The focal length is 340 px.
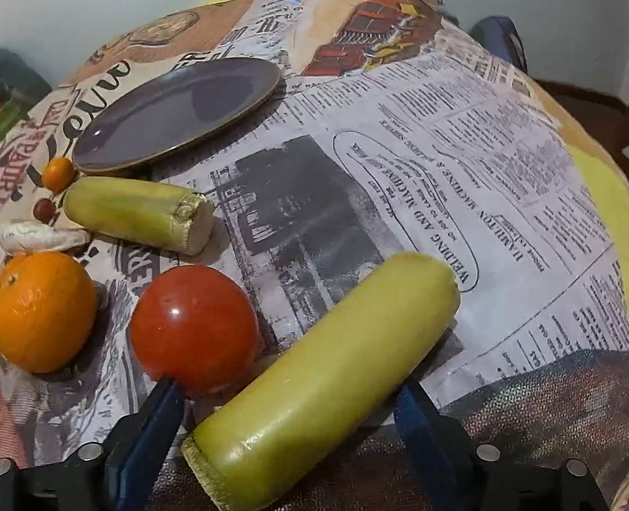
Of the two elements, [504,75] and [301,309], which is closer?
[301,309]

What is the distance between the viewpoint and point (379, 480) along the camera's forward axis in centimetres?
9.5

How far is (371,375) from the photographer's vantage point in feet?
0.314

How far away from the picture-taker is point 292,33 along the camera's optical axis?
34.2cm

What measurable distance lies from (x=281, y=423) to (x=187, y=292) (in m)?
0.051

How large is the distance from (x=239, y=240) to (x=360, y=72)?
0.644ft

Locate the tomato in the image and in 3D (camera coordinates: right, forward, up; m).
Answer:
(193,329), at (-0.038, 0.100, -0.023)

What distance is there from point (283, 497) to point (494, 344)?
0.321ft

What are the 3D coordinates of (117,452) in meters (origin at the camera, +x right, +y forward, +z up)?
(-0.048, 0.061, -0.047)

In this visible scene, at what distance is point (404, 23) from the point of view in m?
0.355

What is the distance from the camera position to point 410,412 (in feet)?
0.299

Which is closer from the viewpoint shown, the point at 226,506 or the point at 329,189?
the point at 226,506

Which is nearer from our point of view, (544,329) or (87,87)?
(544,329)

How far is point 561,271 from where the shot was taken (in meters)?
0.128

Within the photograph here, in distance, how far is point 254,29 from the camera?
0.393 meters

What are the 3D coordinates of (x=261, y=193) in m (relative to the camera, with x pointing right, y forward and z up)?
(-0.030, 0.187, 0.035)

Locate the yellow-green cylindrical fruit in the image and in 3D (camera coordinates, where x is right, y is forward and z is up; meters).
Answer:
(324, 381), at (0.003, 0.093, -0.036)

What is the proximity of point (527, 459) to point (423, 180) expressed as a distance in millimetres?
141

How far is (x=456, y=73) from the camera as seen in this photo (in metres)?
0.245
